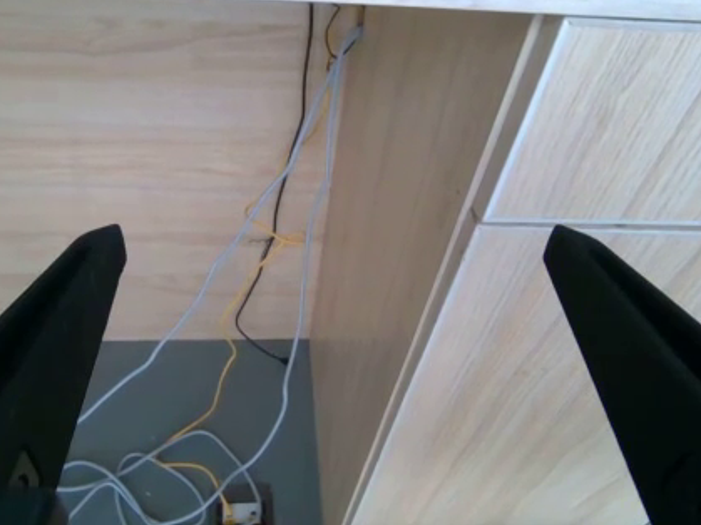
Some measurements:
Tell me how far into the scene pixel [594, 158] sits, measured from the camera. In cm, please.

About 35.7 cm

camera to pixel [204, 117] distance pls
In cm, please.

About 89.8 cm

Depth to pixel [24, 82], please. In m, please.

About 0.822 m

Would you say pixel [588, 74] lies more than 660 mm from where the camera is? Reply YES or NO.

NO

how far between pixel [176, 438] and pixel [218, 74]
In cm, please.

About 74.0 cm

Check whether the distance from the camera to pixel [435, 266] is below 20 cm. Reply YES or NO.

NO

